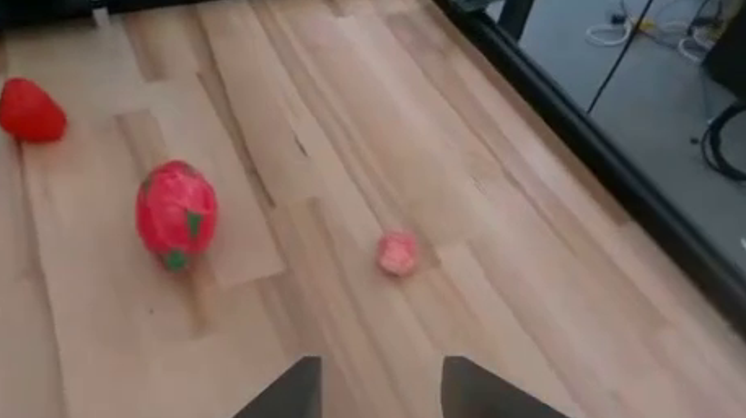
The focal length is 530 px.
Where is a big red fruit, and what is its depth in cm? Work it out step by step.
Location: (176, 213)
Edge pixels: (145, 182), (207, 244)
Apparent size = sqrt((207 - 145)**2 + (244 - 182)**2) = 88 px
Physical size ~ 4.9 cm
Depth = focal length * physical size / apparent size = 530 * 4.9 / 88 = 29.5 cm
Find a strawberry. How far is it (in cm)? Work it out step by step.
Location: (30, 111)
Edge pixels: (9, 134), (49, 94)
Apparent size = sqrt((49 - 9)**2 + (134 - 94)**2) = 57 px
Physical size ~ 3.8 cm
Depth = focal length * physical size / apparent size = 530 * 3.8 / 57 = 35.3 cm
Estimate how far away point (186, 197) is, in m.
0.29
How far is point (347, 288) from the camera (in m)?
0.33
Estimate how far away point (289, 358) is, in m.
0.29
